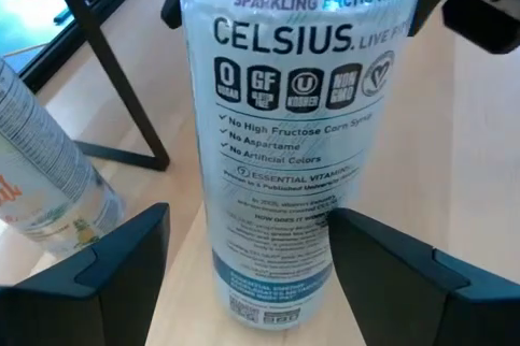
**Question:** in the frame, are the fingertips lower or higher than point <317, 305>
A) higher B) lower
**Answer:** A)

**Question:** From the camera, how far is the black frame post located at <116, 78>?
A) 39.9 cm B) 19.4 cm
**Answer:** B)

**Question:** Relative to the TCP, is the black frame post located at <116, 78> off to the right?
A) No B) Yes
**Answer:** A)

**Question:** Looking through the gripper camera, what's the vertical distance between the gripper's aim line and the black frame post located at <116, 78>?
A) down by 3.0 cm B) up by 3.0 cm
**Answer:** B)

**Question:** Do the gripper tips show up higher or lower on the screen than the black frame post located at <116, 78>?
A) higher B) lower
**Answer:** B)

